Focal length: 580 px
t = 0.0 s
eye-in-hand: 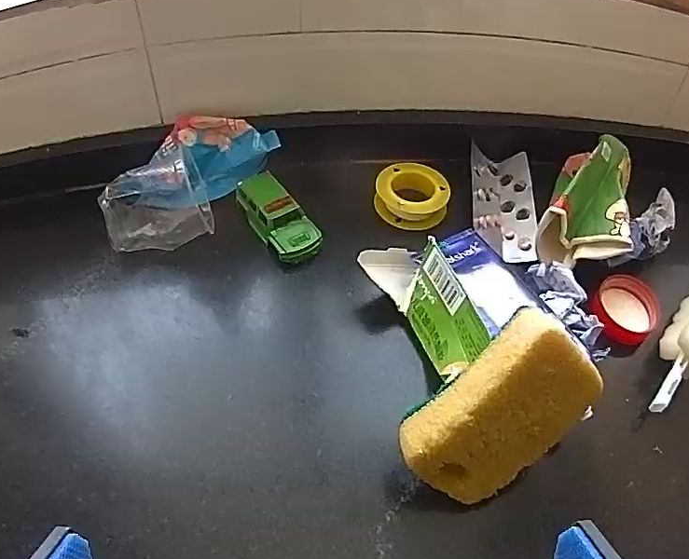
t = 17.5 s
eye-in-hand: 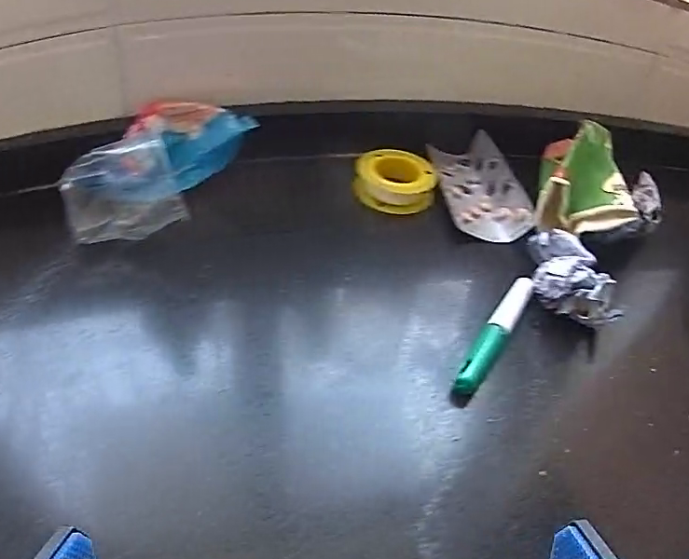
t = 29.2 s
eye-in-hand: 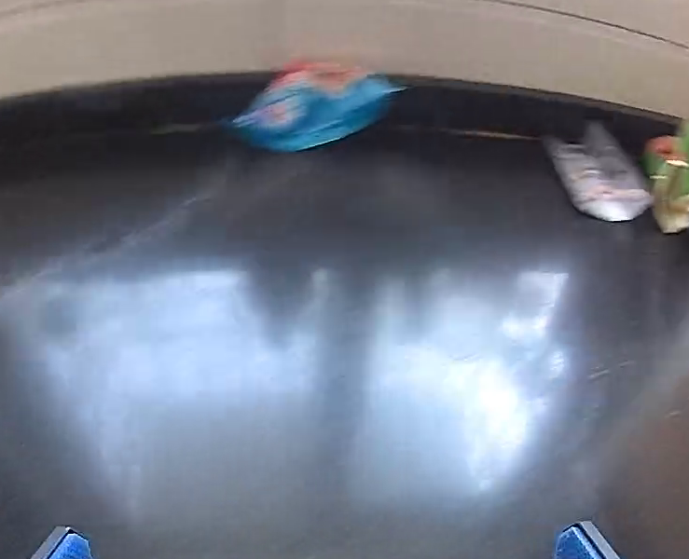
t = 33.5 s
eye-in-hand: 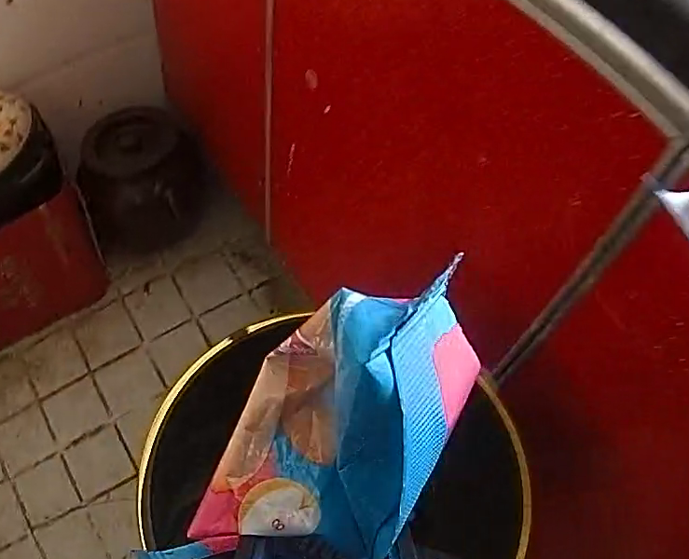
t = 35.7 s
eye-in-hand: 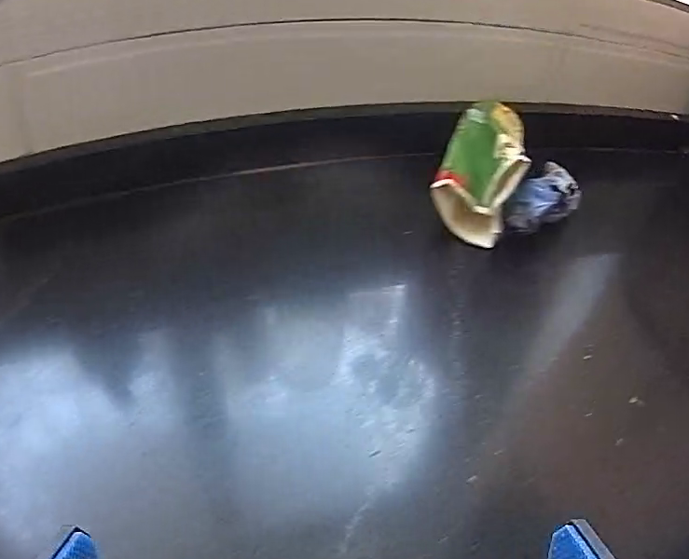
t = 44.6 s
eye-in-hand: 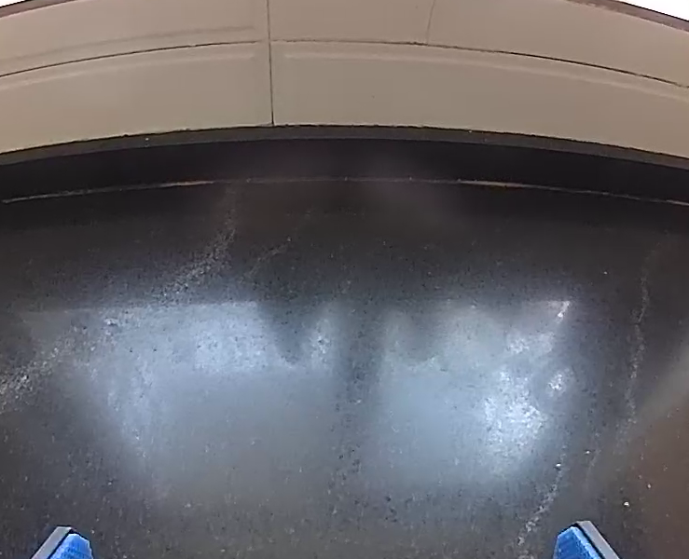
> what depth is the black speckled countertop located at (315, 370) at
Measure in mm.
The black speckled countertop located at (315, 370) lies at roughly 334 millimetres from the camera.
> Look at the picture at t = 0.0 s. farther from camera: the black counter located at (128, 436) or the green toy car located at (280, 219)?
Ranking the black counter located at (128, 436) and the green toy car located at (280, 219) by depth, the farther comes out as the green toy car.
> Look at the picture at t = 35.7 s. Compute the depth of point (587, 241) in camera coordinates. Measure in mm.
The picture puts point (587, 241) at a depth of 411 millimetres.
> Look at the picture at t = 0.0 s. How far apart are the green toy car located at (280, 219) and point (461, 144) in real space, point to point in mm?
The green toy car located at (280, 219) and point (461, 144) sit about 172 millimetres from each other.
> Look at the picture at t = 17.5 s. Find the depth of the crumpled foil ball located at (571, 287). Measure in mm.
Judging by eye, the crumpled foil ball located at (571, 287) is 326 millimetres from the camera.
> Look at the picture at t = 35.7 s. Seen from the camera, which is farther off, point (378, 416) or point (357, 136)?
Of point (378, 416) and point (357, 136), the one with the larger depth is point (357, 136).
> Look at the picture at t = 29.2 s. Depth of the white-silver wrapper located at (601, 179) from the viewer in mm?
The depth at the white-silver wrapper located at (601, 179) is 428 millimetres.
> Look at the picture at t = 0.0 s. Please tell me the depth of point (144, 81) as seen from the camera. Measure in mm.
The range from the camera to point (144, 81) is 398 millimetres.
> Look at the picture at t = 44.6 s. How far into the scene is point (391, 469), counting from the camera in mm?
Looking through the camera, point (391, 469) is about 292 millimetres away.
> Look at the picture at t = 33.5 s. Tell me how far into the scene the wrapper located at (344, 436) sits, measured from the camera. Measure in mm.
The depth of the wrapper located at (344, 436) is 94 millimetres.
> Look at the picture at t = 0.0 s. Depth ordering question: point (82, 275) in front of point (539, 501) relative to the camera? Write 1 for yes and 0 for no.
0
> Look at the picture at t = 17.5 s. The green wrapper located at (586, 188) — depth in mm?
The green wrapper located at (586, 188) has a depth from the camera of 382 millimetres.
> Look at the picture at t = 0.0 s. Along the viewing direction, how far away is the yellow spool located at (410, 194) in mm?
Seen from the camera, the yellow spool located at (410, 194) lies at a depth of 444 millimetres.
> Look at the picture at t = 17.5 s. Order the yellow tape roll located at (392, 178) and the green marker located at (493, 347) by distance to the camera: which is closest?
Between the yellow tape roll located at (392, 178) and the green marker located at (493, 347), the one closer to the camera is the green marker.
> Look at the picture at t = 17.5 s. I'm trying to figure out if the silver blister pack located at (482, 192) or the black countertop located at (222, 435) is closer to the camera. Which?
Measured from the camera, the closer of the silver blister pack located at (482, 192) and the black countertop located at (222, 435) is the black countertop.
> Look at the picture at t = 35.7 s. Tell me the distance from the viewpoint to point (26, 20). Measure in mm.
From where the picture was taken, point (26, 20) is about 307 millimetres away.
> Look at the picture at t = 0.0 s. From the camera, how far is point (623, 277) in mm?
Point (623, 277) has a depth from the camera of 388 millimetres.
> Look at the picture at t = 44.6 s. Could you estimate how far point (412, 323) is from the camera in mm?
Relative to the camera, point (412, 323) sits at a depth of 362 millimetres.
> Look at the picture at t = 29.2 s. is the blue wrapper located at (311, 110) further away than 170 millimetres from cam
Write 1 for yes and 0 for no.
1
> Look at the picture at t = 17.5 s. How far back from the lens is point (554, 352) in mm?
From the lens, point (554, 352) is about 321 millimetres away.
